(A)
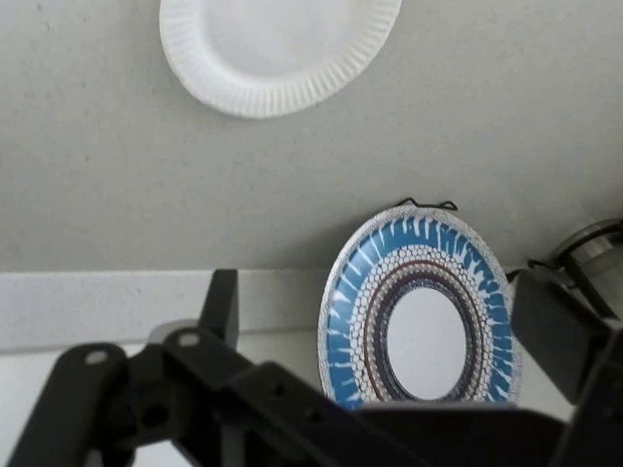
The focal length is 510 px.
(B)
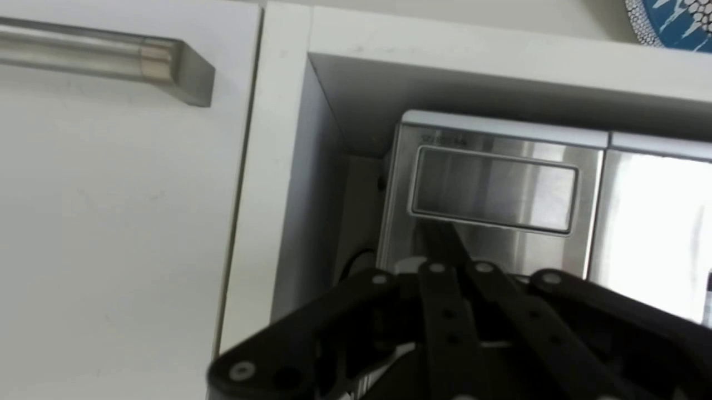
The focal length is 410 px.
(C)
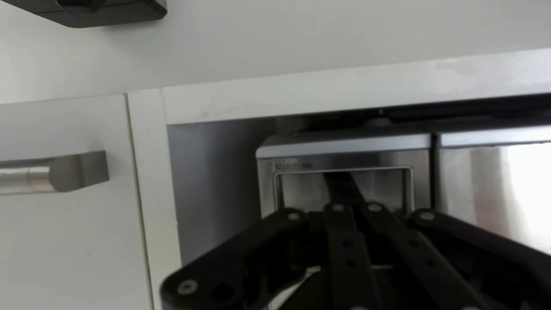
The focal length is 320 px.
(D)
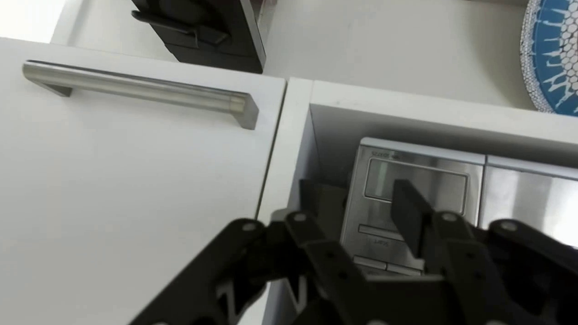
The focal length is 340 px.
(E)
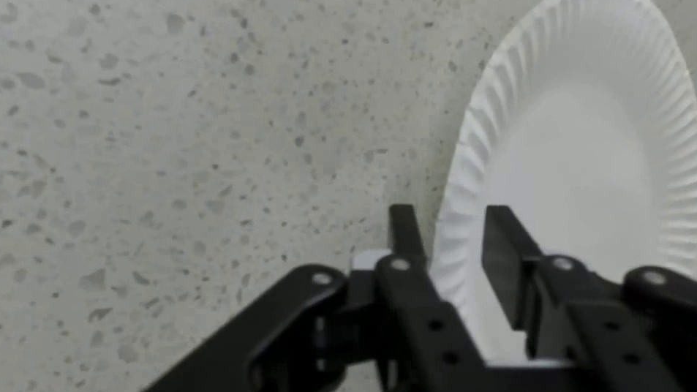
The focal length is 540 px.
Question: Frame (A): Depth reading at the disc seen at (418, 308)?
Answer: 0.802 metres

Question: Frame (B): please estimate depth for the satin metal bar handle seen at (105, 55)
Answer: 0.133 metres

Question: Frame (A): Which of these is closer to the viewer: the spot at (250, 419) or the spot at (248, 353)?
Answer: the spot at (250, 419)

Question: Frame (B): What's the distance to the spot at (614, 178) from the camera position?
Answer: 0.171 metres

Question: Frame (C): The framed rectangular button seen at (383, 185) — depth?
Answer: 0.156 metres

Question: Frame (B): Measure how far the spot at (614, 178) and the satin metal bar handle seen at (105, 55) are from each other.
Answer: 0.197 metres

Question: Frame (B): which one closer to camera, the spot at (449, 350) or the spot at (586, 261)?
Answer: the spot at (449, 350)

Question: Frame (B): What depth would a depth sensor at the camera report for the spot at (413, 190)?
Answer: 0.174 metres

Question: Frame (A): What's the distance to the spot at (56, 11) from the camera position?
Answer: 0.390 metres

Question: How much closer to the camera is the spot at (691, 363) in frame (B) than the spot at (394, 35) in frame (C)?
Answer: 0.392 metres

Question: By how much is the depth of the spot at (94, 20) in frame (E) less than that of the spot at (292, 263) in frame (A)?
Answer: 0.721 metres

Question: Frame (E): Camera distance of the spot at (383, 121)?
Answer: 0.175 metres

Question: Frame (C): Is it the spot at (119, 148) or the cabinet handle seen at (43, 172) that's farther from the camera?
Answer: the spot at (119, 148)

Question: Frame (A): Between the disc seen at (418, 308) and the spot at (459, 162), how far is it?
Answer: 0.228 metres

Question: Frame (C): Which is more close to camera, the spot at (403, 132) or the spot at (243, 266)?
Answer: the spot at (243, 266)

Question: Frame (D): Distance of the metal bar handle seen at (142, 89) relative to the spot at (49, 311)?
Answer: 0.171 metres

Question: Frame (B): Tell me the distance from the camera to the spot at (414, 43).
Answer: 0.161 metres

